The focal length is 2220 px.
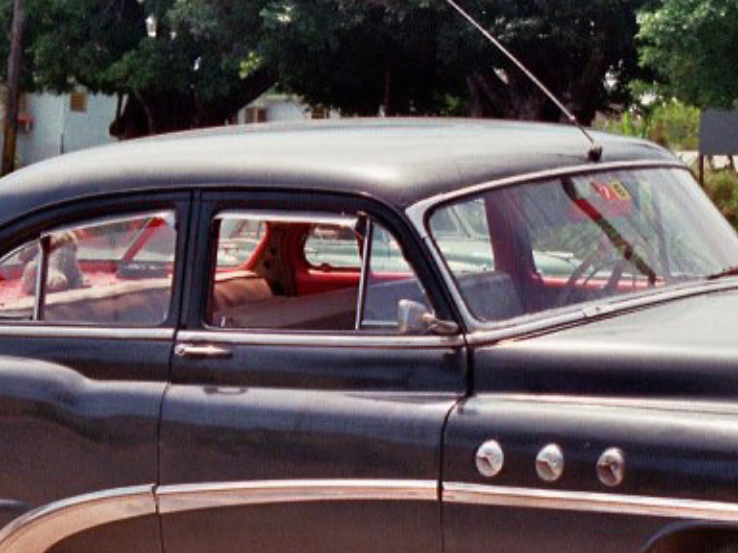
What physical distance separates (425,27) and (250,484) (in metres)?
36.1

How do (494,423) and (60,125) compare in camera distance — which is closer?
(494,423)

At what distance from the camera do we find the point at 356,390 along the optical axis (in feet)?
20.5

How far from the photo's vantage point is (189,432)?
6.51m

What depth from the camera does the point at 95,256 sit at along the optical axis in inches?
274

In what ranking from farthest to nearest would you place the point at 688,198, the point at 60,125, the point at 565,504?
the point at 60,125
the point at 688,198
the point at 565,504

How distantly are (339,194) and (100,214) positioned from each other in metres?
0.91

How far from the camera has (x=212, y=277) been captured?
22.1ft

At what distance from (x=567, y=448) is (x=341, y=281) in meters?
1.07

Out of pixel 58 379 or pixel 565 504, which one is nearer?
pixel 565 504

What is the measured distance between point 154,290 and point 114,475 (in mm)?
574

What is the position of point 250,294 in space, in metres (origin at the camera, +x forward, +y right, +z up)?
(6.69, -0.35, -0.05)

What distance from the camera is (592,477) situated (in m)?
5.72

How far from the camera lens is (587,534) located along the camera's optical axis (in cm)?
572

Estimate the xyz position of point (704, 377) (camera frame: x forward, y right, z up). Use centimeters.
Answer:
(572, 87, -26)

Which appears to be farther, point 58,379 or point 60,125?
point 60,125

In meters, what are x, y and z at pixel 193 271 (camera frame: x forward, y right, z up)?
(6.74, -0.53, 0.01)

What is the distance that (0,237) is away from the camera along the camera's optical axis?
7.18m

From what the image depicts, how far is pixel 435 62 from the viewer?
4529 cm

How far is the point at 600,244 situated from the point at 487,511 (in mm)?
953

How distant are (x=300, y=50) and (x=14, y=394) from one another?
3596cm

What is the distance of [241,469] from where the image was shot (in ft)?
21.0

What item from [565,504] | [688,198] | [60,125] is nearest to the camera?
[565,504]
